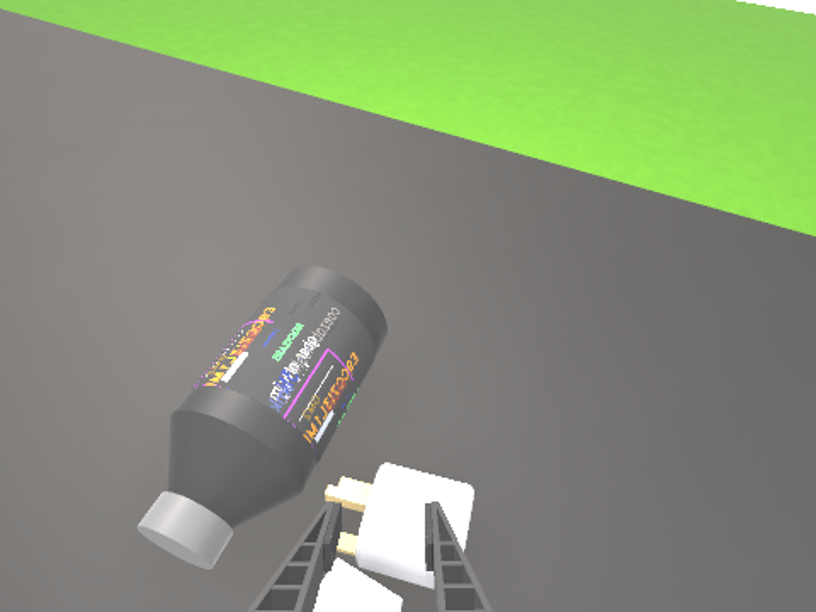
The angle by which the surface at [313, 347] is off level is 28 degrees.
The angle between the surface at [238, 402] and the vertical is 85 degrees.
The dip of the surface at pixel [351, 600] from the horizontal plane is 0 degrees.
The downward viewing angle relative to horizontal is 47 degrees.
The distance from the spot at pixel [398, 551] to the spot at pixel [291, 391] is 0.070 m.
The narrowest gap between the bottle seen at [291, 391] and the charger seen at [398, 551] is 0.009 m.
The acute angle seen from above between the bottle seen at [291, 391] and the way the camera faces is 19 degrees.
